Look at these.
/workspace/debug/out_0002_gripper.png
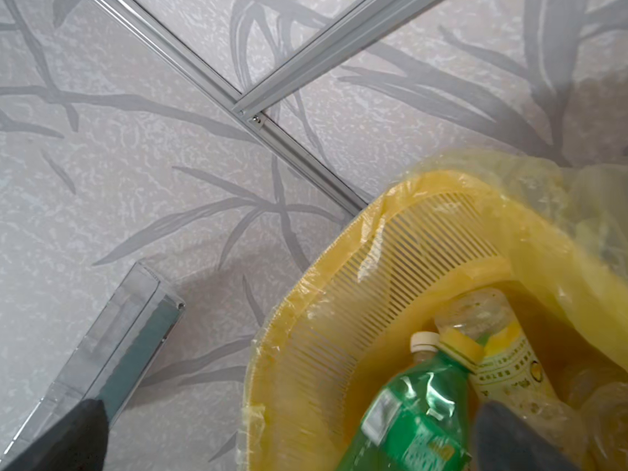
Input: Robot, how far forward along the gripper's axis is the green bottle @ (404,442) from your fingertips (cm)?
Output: 8.6 cm
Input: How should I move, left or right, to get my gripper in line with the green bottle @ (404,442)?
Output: right
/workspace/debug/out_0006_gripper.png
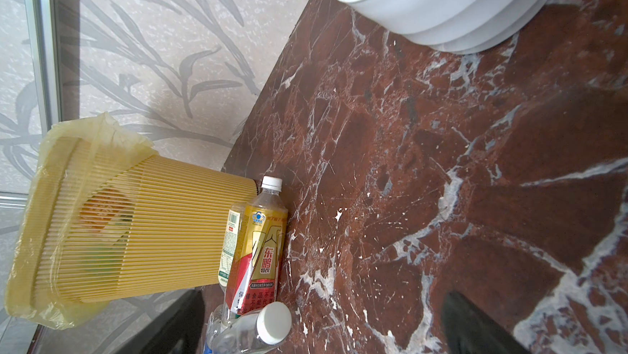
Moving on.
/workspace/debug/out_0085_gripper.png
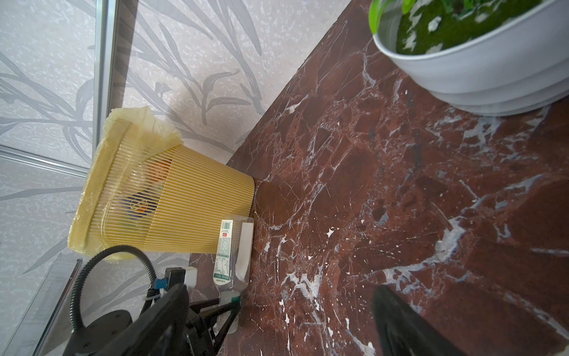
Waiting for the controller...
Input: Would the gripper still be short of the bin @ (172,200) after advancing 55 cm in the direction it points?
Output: nope
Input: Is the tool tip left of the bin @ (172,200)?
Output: nope
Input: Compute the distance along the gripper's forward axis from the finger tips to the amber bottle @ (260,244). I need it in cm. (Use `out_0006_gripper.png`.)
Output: 19.7 cm
